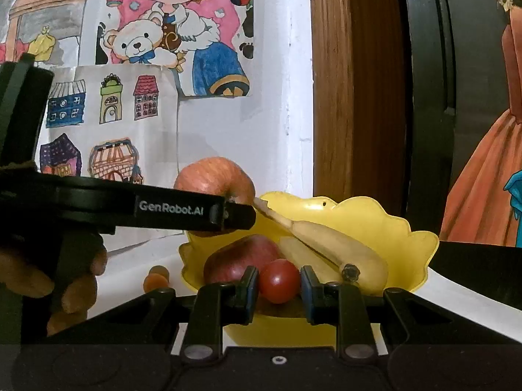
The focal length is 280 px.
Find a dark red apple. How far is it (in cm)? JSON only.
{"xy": [240, 257], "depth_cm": 18.3}
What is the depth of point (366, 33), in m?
0.393
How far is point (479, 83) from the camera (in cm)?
45.3
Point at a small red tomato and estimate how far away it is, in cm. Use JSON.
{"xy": [279, 280], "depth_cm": 12.4}
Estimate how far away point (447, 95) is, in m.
0.489
